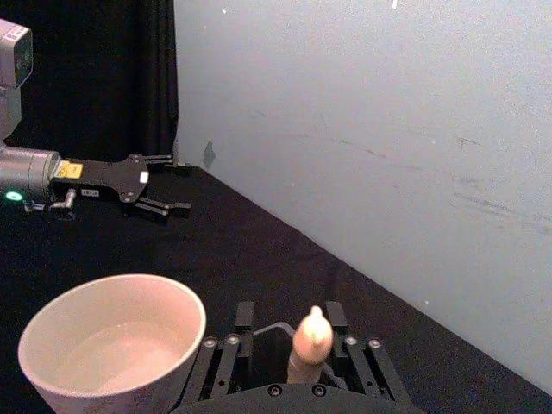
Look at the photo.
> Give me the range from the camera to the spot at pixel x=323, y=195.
I'd say 56.0 centimetres.
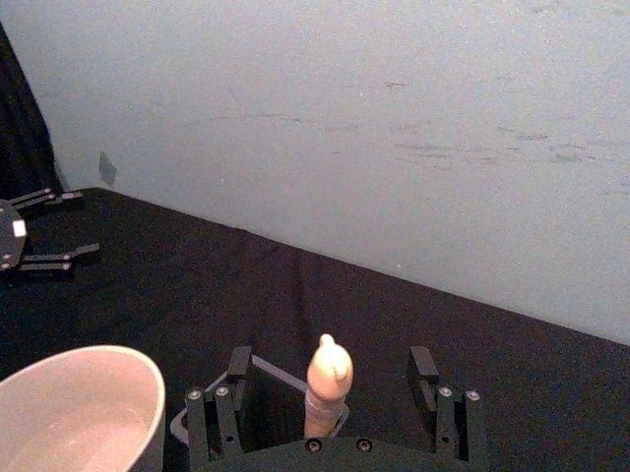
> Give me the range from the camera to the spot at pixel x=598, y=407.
I'd say 30.6 centimetres.
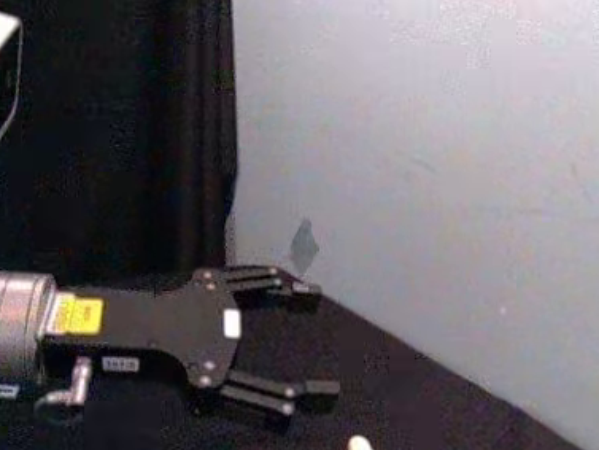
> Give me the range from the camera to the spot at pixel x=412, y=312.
I'd say 63.4 centimetres.
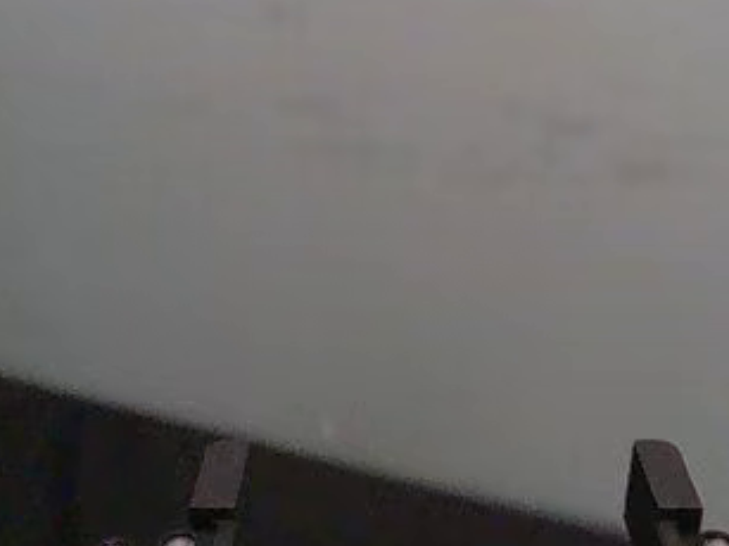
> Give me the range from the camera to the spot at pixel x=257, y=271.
I'd say 45.8 centimetres.
